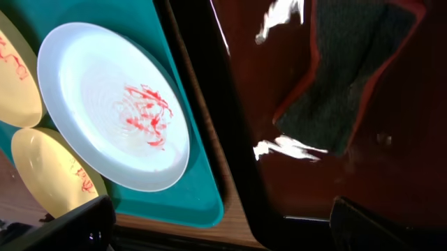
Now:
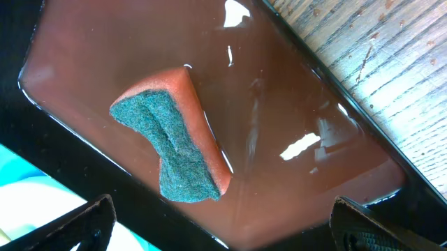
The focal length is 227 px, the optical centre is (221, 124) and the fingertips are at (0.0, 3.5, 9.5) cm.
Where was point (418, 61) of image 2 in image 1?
out of view
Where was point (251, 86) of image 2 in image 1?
out of view
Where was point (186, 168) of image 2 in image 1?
[342, 113]
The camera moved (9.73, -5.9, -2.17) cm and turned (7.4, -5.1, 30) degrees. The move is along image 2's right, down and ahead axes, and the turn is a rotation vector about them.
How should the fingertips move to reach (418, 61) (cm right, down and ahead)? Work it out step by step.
Same point in image 1: out of view, so can't triangulate
Estimated depth ≈ 12.2 cm
Right of the camera ≈ 10.7 cm
Down from the camera ≈ -3.5 cm
Offset = (right, down, depth) − fingertips = (10.7, -3.5, 12.2) − (0.0, 3.5, 9.5) = (10.7, -7.0, 2.7) cm
Between the fingers? no
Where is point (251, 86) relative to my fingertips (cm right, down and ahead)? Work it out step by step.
Same point in image 1: out of view, so can't triangulate
Estimated depth ≈ 14.6 cm
Right of the camera = (x − centre x) × depth / focal length = (251 − 221) × 14.6 / 227 = 1.9 cm
Down from the camera = (y − centre y) × depth / focal length = (86 − 124) × 14.6 / 227 = -2.4 cm
Offset = (right, down, depth) − fingertips = (1.9, -2.4, 14.6) − (0.0, 3.5, 9.5) = (1.9, -5.9, 5.1) cm
Between the fingers? no
